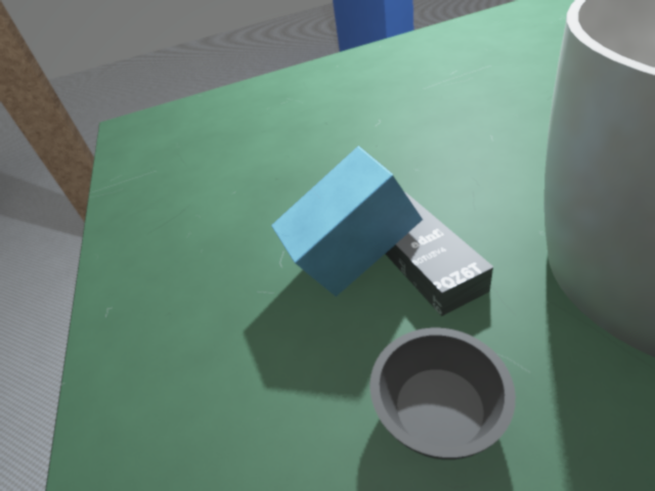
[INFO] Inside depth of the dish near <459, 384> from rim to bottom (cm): 2.0
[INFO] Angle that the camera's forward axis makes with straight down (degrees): 49
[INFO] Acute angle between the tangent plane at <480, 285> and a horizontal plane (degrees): 90
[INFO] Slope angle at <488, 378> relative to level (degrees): 70
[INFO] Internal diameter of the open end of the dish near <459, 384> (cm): 5.5
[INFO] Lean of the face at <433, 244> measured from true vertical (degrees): 90
